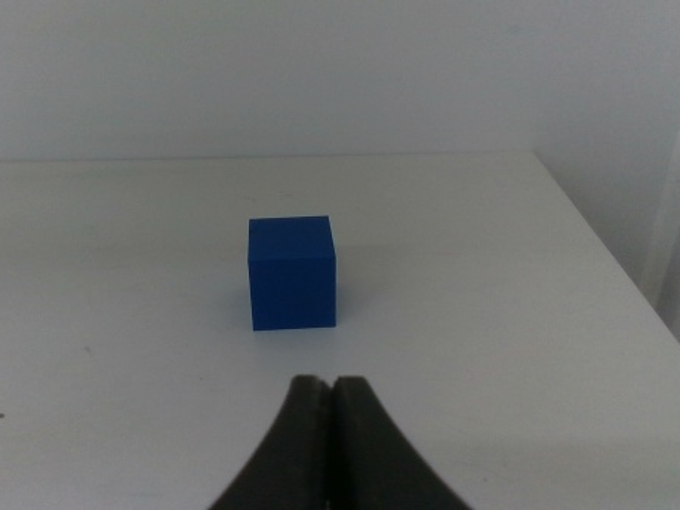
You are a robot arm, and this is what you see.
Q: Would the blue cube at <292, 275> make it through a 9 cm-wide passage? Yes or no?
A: Yes.
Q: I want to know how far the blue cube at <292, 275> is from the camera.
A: Around 38.4 cm.
